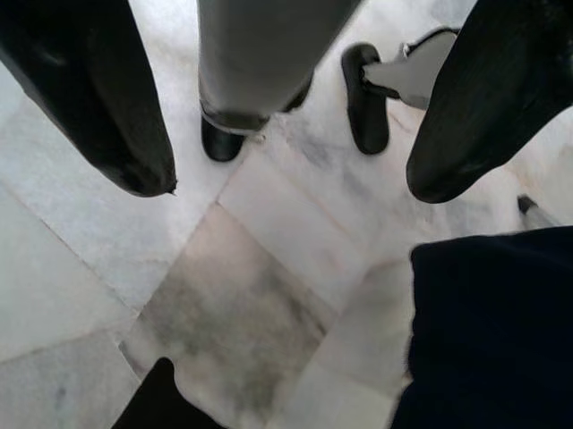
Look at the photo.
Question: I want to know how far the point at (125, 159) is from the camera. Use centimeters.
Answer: Roughly 7.4 centimeters.

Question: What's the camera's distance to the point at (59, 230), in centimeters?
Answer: Somewhere near 57.3 centimeters.

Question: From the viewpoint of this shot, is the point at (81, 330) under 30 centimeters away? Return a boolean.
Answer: False

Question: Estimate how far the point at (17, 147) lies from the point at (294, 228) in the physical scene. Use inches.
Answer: Estimated: 18.1 inches.

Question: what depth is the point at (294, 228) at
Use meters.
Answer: That's 0.646 meters.

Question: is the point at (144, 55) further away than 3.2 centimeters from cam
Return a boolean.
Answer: True

